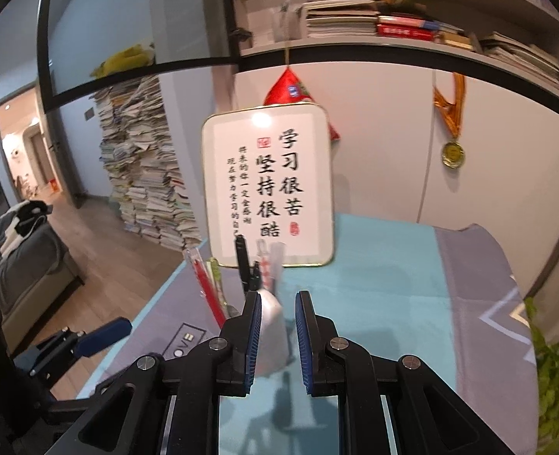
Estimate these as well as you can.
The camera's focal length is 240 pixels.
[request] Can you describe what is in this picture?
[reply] A desk with a blue and grey covering holds a white pen holder and a white sign with Chinese characters, with stacks of paper around it and black gripper parts in the foreground.
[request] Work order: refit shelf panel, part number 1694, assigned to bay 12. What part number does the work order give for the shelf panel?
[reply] The part number is 1694.
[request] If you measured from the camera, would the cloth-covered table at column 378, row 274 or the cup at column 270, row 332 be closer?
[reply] The cup
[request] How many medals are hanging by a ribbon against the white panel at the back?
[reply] There is one medal hanging there.
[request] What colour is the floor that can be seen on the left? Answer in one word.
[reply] Brown
